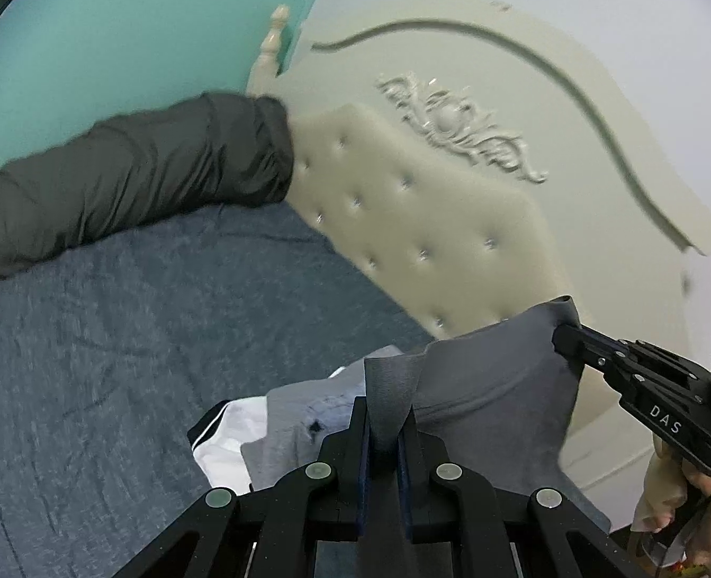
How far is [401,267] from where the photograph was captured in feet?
2.119

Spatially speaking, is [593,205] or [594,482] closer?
[593,205]

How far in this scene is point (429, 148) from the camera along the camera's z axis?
0.536m

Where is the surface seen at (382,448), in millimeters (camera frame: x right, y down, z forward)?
(8, 53, 98)

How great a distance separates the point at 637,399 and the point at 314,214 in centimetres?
76.2

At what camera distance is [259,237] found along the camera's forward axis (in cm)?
73.6

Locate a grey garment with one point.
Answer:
(491,388)

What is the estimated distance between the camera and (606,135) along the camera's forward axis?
0.316 metres

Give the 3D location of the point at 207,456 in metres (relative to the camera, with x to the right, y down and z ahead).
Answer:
(-0.184, 0.197, 0.326)

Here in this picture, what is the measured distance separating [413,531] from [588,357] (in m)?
0.164

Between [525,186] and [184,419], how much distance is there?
62.4 centimetres

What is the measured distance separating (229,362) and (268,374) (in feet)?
0.224

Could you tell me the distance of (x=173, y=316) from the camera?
0.525m

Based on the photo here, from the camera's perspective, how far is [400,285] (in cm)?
66.2

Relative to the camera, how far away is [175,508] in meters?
0.301

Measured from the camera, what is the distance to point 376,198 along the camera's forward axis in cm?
64.2

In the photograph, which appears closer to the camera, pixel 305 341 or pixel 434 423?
pixel 434 423

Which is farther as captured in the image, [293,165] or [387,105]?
[293,165]
